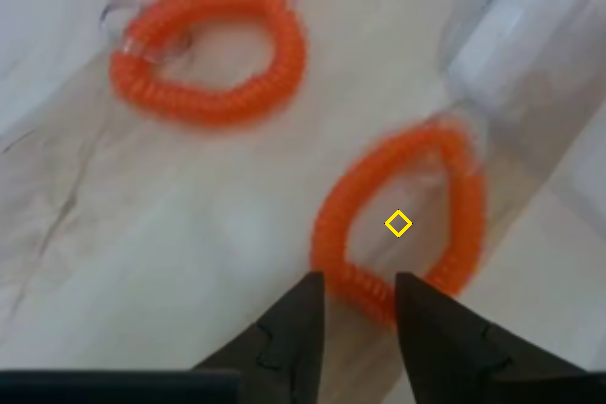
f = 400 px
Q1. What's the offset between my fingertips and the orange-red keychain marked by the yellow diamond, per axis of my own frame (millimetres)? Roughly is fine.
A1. Right by 10 mm / up by 17 mm / forward by 9 mm.

